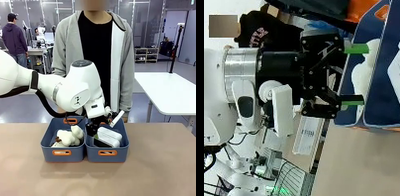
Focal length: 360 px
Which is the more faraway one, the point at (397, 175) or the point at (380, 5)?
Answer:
I think the point at (380, 5).
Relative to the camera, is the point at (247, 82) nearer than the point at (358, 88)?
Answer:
yep
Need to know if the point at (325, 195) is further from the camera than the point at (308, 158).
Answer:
nope
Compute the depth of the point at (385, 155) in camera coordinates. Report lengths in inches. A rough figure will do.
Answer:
It's roughly 28 inches from the lens.
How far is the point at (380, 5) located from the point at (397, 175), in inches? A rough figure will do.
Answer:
Best guess: 15 inches.
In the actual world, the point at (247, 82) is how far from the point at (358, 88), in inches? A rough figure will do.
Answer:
About 12 inches.
